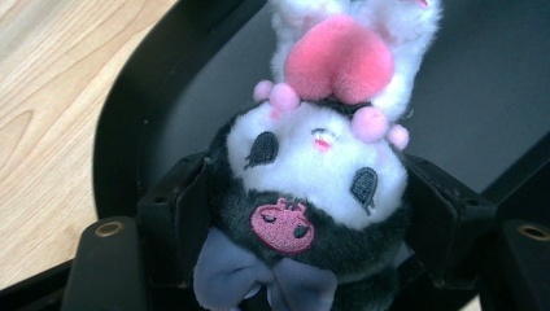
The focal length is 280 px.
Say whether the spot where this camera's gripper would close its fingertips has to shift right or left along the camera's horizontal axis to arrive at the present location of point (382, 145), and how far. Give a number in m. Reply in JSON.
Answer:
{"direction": "right", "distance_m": 0.019}

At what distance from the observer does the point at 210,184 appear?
3.30 inches

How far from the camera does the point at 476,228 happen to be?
0.213 feet

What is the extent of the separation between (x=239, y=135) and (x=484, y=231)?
6.4cm

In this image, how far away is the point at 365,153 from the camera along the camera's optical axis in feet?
0.24

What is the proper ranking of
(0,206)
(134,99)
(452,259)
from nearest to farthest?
(452,259), (134,99), (0,206)

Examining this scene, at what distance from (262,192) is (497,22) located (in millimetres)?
139

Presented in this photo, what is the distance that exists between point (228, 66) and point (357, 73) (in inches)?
3.36

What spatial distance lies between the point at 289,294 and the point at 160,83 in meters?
0.11

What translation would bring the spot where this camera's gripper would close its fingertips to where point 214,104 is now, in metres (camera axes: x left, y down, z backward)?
(0.039, -0.033, -0.026)

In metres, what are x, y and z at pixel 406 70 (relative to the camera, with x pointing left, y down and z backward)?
(-0.034, -0.022, -0.073)

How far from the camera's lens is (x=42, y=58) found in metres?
0.15

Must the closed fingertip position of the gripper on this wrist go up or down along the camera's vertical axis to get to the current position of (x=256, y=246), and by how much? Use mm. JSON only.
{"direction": "down", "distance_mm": 18}

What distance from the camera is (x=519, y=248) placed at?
5.5cm

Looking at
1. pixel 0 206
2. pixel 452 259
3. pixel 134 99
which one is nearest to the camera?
pixel 452 259

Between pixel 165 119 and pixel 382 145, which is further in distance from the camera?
pixel 165 119

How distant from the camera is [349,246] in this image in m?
0.07

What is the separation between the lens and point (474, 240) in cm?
6.6

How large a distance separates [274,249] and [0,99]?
17.3cm

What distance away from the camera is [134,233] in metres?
0.06

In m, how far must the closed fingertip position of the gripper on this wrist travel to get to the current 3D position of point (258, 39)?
0.07

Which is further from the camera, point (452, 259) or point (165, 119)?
point (165, 119)

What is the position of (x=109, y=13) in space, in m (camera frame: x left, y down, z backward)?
(0.087, -0.075, -0.146)

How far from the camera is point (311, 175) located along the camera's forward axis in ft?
0.23

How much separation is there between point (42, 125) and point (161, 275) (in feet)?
0.43

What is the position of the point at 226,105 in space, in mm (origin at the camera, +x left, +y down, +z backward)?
(24, -25, -139)

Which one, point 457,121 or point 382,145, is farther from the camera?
point 457,121
